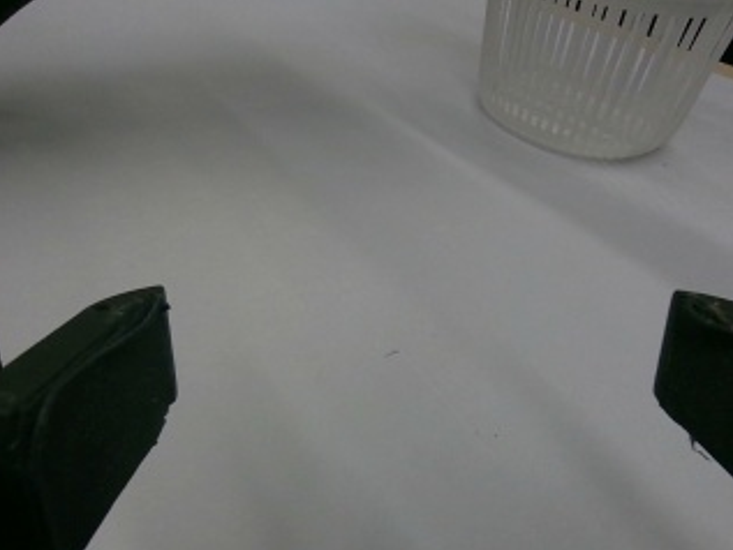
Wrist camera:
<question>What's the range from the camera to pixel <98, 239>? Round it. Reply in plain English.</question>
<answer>From the lens, pixel <98, 239> is about 23 centimeters away.</answer>
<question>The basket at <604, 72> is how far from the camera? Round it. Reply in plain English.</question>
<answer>The depth of the basket at <604, 72> is 26 centimeters.</answer>
